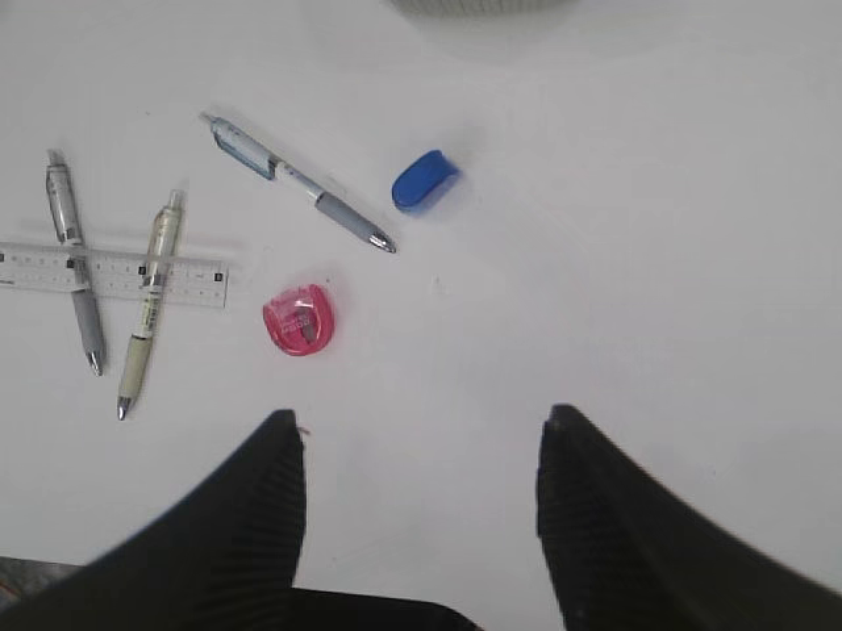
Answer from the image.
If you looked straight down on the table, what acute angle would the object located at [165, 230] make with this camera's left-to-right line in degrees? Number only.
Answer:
79
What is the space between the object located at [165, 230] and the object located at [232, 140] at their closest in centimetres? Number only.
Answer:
3.9
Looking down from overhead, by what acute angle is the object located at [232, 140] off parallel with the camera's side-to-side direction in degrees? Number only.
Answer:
35
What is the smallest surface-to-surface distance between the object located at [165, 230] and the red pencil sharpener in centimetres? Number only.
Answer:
7.2
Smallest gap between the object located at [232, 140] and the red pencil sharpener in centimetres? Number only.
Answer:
3.8
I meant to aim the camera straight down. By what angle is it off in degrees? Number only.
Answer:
10
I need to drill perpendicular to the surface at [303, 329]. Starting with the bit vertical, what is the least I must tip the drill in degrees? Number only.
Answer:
9
